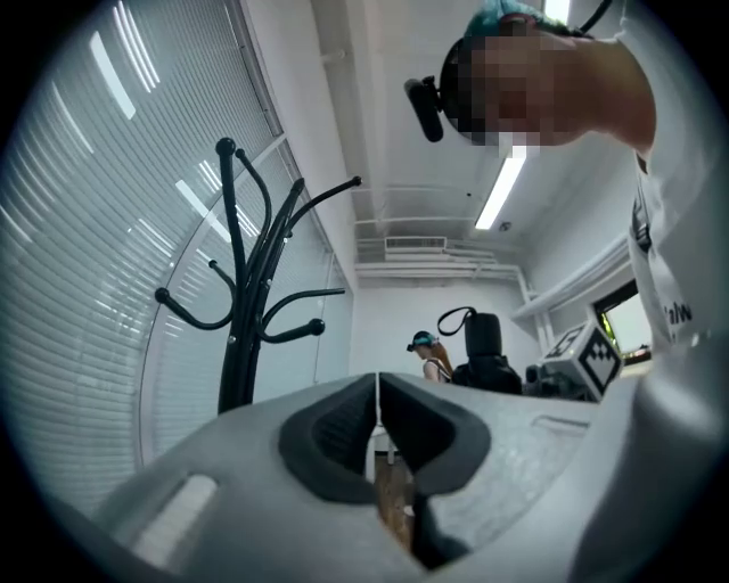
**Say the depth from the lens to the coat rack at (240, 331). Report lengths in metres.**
It's roughly 0.23 m from the lens.

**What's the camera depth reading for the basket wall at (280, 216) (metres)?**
The camera can't see the basket wall from here.

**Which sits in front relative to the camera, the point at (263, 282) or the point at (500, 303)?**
The closer one is the point at (263, 282).

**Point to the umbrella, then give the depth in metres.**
The camera can't see the umbrella from here.

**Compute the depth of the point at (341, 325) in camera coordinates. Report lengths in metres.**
About 2.28 m.

